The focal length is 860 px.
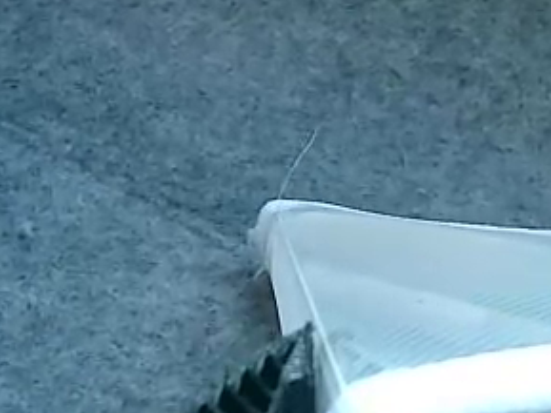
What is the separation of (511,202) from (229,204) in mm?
106

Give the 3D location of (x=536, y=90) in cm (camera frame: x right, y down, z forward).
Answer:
(10.5, -4.7, 34.0)

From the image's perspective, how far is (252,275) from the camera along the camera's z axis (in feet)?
1.01

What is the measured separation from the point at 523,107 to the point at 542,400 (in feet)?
0.82

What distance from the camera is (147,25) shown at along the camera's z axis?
0.35m

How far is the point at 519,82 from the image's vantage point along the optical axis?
341 mm

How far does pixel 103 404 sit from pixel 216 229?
7.2 cm

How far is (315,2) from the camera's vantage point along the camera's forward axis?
35.4cm

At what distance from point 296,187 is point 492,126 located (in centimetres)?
8.2

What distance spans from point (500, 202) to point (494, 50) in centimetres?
6.8

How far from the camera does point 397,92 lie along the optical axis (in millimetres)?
338

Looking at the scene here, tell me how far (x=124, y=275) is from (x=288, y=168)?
0.07 meters

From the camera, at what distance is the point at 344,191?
0.32m

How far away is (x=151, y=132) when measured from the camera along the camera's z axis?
33.0 centimetres

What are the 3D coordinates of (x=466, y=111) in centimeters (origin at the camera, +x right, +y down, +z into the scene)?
(7.5, -3.8, 33.5)

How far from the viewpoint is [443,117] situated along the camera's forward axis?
1.097 ft

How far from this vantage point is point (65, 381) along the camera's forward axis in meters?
0.29

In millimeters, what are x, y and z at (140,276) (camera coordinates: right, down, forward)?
(-47, 25, 308)
